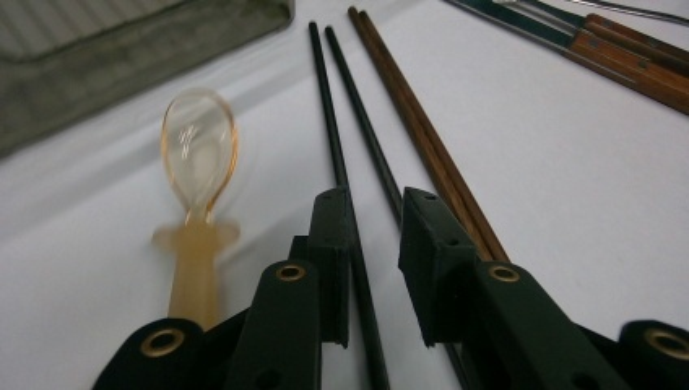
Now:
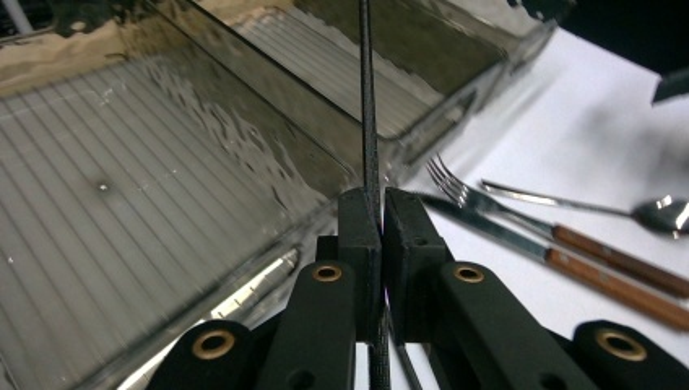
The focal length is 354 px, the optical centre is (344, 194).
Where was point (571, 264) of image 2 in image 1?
[600, 52]
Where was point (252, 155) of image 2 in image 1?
out of view
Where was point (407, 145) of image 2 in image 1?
out of view
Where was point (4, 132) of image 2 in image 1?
out of view
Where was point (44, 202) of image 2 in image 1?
out of view
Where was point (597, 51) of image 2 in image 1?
out of view
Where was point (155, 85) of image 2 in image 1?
out of view
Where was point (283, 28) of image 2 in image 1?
out of view
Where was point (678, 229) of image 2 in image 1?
out of view
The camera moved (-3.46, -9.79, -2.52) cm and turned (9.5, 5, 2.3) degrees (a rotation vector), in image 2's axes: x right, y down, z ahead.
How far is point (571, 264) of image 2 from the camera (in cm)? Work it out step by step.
Same point in image 1: (600, 52)
Lens distortion: small
With the camera's turn undone = (600, 52) rotated by (-9.5, -5, -2.3) degrees = (540, 114)
Shift in y = 114 - 264 = -150 px
Pixels from centre = 114 - 194 = -80 px
Depth = (focal length * move down - pixels from centre * move ahead) / shift = (354 * (-9.79) - (-80) * (-2.52)) / (-150) = (-3465.66 - 201.6) / (-150) = -3667.26 / (-150) = 24.4 cm
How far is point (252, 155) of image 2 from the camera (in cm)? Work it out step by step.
Same point in image 1: out of view, so can't triangulate
Depth by eye: about 22.1 cm
